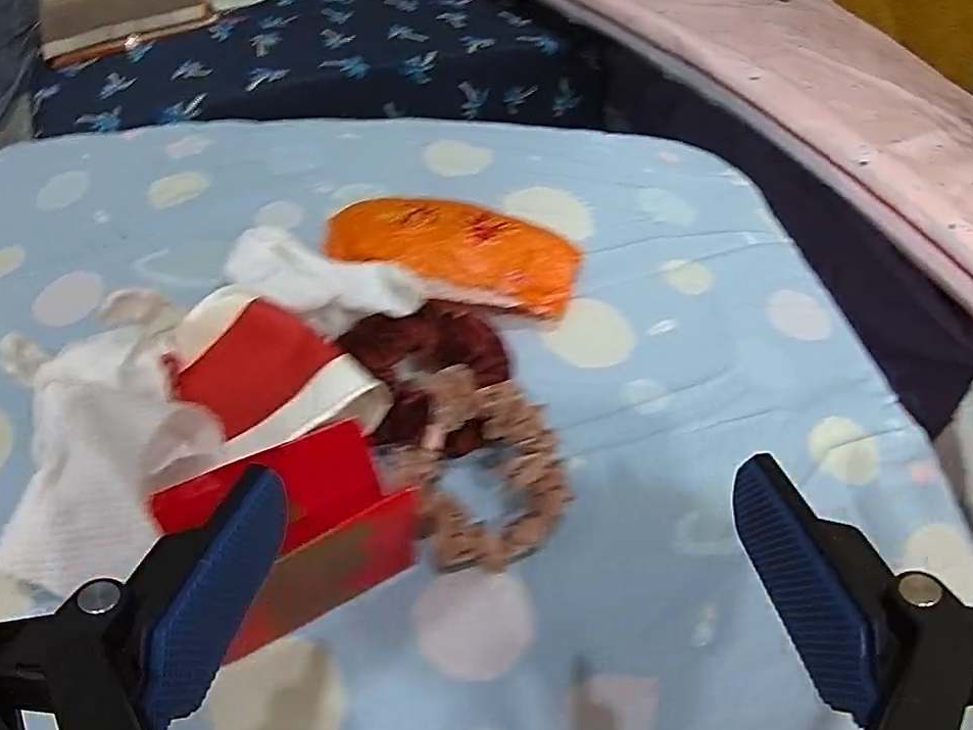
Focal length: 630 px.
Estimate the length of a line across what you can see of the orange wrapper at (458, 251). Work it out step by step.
True size: about 14.4 cm
Opposite edges: (327, 225), (578, 276)
Size in pixels = sqrt((578 - 327)^2 + (276 - 225)^2) = 256 px
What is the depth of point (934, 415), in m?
0.599
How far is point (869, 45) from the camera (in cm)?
90.6
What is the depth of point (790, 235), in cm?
71.5
